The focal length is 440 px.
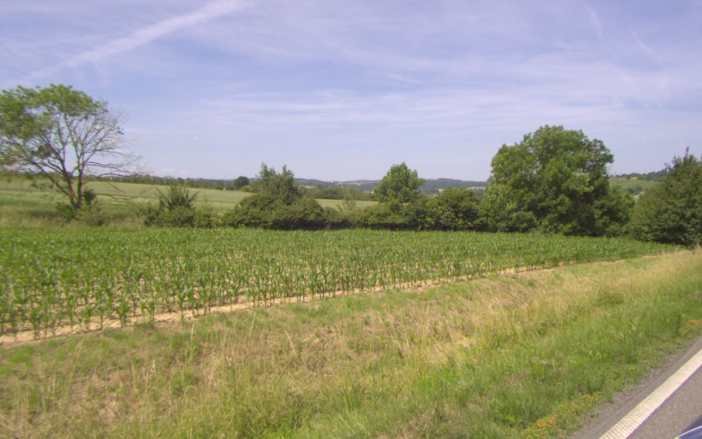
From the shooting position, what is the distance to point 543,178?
46.0 metres

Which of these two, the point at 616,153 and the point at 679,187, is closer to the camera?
the point at 679,187

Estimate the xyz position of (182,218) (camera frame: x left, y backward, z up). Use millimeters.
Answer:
(12280, -31727, 77)

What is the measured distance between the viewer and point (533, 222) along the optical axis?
45329mm

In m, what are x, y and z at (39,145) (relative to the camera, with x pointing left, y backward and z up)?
(26.94, -37.24, 6.19)

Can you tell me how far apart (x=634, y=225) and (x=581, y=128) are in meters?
16.5

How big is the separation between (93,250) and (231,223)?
16418 mm

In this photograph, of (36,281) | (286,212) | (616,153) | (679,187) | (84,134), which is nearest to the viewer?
(36,281)

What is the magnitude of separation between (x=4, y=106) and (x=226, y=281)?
33.4 meters

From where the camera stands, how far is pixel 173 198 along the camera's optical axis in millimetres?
32050

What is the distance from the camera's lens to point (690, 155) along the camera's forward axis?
4518 centimetres

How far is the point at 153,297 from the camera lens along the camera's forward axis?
373 inches

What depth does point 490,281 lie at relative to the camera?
1570 centimetres

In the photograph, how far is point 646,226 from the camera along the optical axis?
150 ft

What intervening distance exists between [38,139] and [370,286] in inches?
1265

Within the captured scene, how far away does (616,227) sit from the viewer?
47.1 meters

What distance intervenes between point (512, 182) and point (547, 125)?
7.86 m

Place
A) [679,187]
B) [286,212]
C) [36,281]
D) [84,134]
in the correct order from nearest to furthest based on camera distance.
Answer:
[36,281] → [286,212] → [84,134] → [679,187]

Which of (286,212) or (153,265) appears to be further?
(286,212)

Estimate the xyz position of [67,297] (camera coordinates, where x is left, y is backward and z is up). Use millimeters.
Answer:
(5794, -8836, -1540)

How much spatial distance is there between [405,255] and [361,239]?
824cm

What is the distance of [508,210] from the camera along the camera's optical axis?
4526 centimetres

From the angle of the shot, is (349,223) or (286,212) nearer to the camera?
(286,212)
